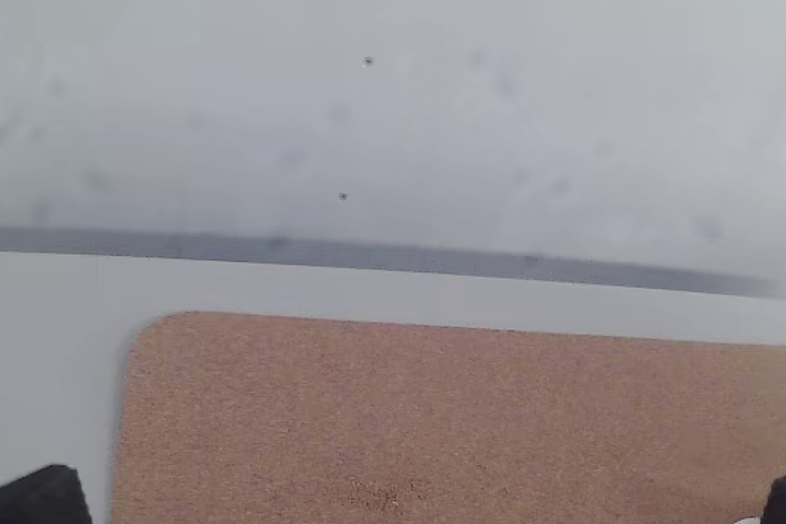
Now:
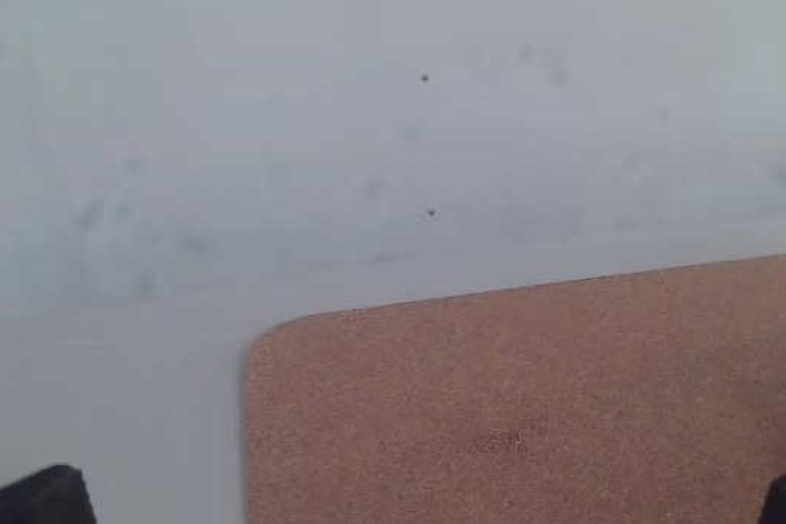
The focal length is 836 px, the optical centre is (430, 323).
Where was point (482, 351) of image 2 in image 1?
[374, 392]
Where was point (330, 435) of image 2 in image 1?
[203, 456]
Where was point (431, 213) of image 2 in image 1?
[343, 202]
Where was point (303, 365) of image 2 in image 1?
[187, 368]
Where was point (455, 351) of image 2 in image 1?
[346, 386]
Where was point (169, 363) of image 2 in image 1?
[51, 336]
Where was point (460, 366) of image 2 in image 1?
[348, 404]
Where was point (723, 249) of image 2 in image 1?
[642, 324]
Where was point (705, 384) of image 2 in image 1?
[597, 474]
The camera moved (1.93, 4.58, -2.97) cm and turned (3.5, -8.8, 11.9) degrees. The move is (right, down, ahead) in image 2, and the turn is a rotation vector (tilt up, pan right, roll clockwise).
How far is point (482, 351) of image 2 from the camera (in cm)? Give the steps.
Same point in image 1: (374, 392)
Lens distortion: small
Without the rotation = (374, 392) rotated by (-3.5, 8.8, -11.9) degrees = (523, 441)
Disparity in y = 441 - 351 = 90 px
Pixels from centre = 441 - 323 = 118 px
Depth = (focal length * move down - pixels from centre * move ahead) / disparity = (836 * 4.58 - 118 * (-2.97)) / 90 = (3828.88 - (-350.46)) / 90 = 4179.34 / 90 = 46.4 cm
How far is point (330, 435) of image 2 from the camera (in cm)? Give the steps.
Same point in image 1: (203, 456)
Lens distortion: too large to triangulate
Depth ~ 42.3 cm
